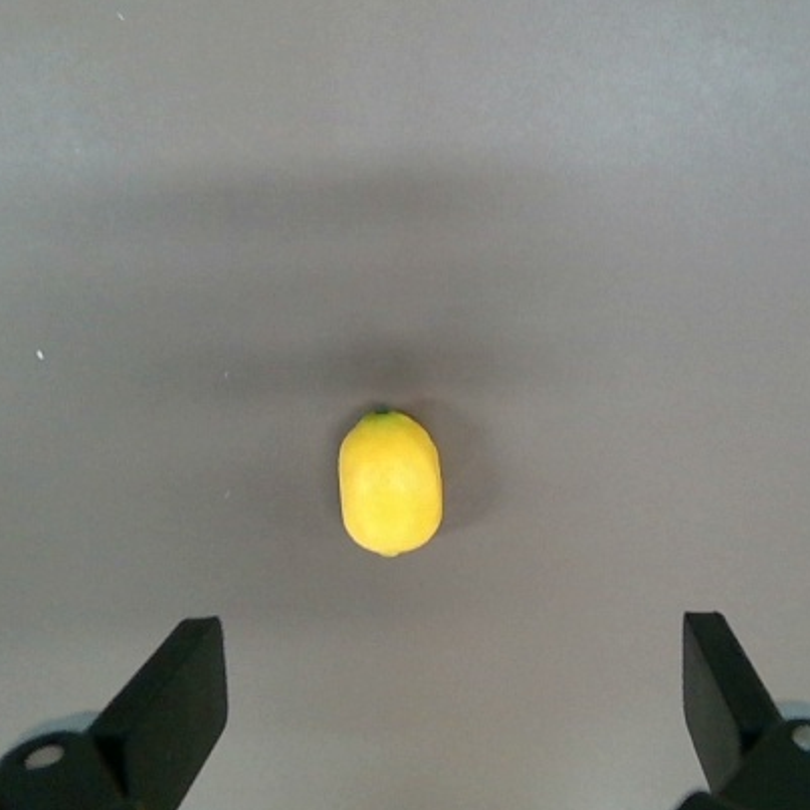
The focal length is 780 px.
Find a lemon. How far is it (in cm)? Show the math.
Position in the image: (390, 477)
Opposite edges: (384, 408), (396, 552)
Apparent span = sqrt((396 - 384)^2 + (552 - 408)^2) = 144 px
True span ≈ 8.5 cm
Distance from the camera = focal length * true span / apparent span = 780 * 8.5 / 144 = 46.0 cm
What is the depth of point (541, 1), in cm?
42.3
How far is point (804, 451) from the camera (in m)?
0.487
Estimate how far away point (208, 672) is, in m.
0.141
